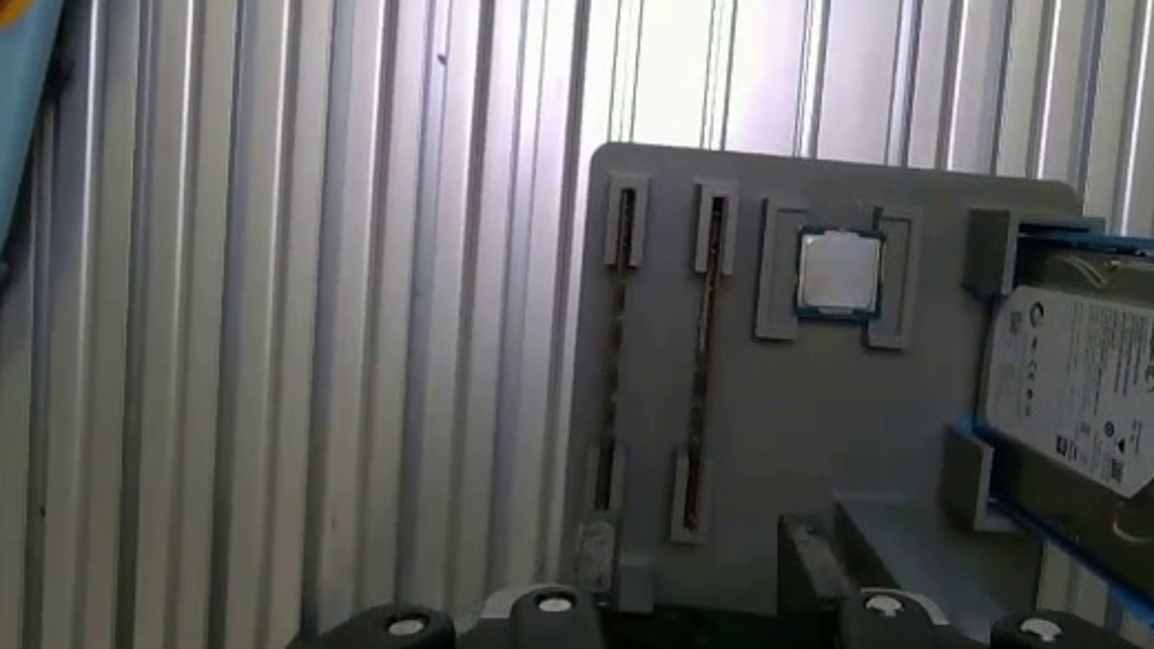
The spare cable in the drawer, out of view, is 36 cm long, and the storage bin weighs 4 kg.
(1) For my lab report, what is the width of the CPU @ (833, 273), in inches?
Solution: 1.3 inches
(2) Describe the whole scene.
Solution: A grey panel holds computer parts, including two thin upright boards, a square processor chip and a hard drive with a white label. Behind it is a ridged, pale metallic wall. Dark gripper parts with light round screw heads show along the bottom edge.
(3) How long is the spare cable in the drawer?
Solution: The spare cable is 36 cm long.
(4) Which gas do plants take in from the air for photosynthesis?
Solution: Carbon dioxide
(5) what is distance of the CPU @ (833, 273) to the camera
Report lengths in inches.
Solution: 13.9 inches
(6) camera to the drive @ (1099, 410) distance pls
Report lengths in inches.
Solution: 11.1 inches
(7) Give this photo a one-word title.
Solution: Hardware
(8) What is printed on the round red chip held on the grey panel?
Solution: The chip on the panel is square and silver with a blue-green edge, not round and red.
